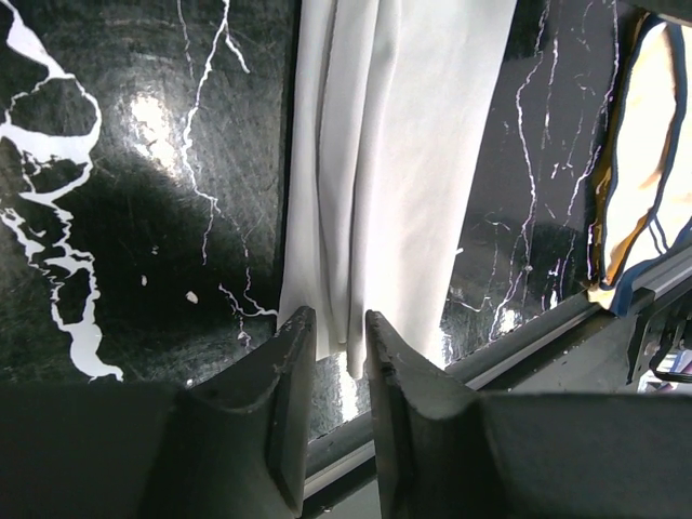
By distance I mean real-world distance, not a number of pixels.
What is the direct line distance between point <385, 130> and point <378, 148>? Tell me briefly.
Just about 0.007m.
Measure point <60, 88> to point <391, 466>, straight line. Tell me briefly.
Straight line: 0.110m.
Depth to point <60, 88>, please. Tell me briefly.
0.097m or so.
